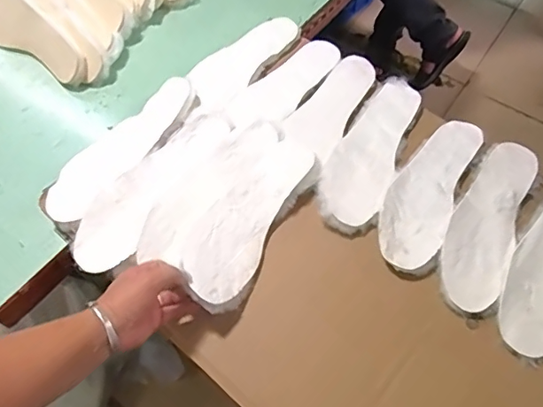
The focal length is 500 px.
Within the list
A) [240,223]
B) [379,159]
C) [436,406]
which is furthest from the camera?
[379,159]

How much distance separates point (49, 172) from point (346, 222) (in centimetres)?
42.3

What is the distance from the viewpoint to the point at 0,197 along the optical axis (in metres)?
0.71

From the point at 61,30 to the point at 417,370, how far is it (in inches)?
29.57

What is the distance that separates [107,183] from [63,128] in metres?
0.15

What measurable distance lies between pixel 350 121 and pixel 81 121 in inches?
16.04

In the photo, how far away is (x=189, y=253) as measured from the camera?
0.60 metres

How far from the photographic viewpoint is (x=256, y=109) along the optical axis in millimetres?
748

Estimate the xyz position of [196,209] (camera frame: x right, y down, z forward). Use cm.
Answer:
(-9.7, 0.7, 64.7)

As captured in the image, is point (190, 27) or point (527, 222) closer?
point (527, 222)

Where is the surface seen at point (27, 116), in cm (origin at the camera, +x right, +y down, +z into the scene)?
(-37.2, -13.3, 76.4)

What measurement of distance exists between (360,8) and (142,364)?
1518mm

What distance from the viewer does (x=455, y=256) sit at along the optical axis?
24.71 inches

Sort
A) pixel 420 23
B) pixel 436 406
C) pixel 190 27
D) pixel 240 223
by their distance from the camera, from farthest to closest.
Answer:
pixel 420 23, pixel 190 27, pixel 240 223, pixel 436 406

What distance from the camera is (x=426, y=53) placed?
1658 millimetres

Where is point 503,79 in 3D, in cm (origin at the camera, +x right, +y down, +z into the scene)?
(82.9, -44.4, 179.5)

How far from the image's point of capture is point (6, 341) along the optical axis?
418 millimetres

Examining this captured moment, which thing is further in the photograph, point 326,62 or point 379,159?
point 326,62

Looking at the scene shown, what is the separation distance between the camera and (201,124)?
0.72 m

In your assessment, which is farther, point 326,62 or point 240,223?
point 326,62

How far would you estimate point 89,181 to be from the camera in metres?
0.67

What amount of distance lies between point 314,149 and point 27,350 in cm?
43.9

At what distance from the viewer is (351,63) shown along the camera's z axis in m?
0.80
